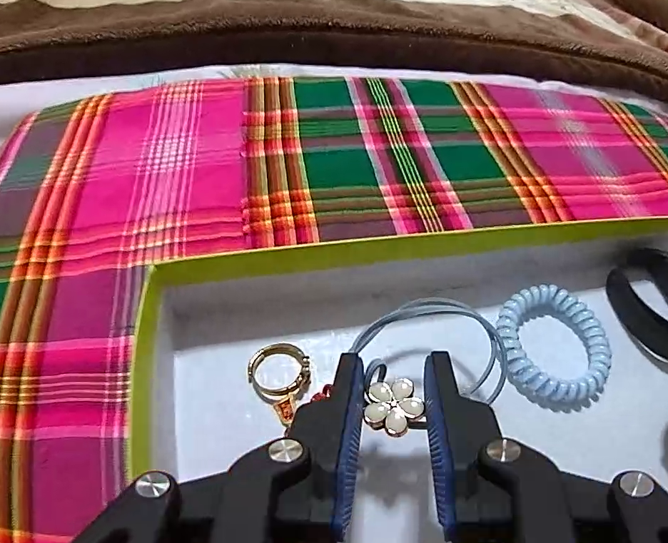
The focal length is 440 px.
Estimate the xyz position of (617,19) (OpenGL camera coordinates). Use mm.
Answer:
(650, 597, -747)

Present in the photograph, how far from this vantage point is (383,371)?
0.153 metres

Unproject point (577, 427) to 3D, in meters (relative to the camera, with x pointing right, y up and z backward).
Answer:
(0.093, -0.062, -0.145)

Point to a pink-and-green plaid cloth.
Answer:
(185,162)

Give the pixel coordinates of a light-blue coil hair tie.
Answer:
(556, 358)

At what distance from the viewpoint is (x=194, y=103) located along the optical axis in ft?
0.837

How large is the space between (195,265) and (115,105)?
179 mm

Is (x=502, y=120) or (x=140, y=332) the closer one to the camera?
(x=140, y=332)

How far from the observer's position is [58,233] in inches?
7.49

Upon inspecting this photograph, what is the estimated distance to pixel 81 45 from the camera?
34.6 centimetres

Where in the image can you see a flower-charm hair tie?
(395, 406)

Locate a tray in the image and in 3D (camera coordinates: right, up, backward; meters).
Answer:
(413, 249), at (0.030, 0.008, -0.163)

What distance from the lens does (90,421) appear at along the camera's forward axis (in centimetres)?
13.9

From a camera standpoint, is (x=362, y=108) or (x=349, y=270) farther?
(x=362, y=108)

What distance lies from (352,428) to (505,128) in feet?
0.797

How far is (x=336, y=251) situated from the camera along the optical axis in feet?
0.515

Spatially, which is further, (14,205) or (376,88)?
(376,88)

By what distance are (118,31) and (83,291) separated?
31.9 cm

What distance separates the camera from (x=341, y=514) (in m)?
0.071

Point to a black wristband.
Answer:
(663,305)

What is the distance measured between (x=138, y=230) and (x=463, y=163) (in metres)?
0.178

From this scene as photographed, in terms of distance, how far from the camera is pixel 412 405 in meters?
0.119
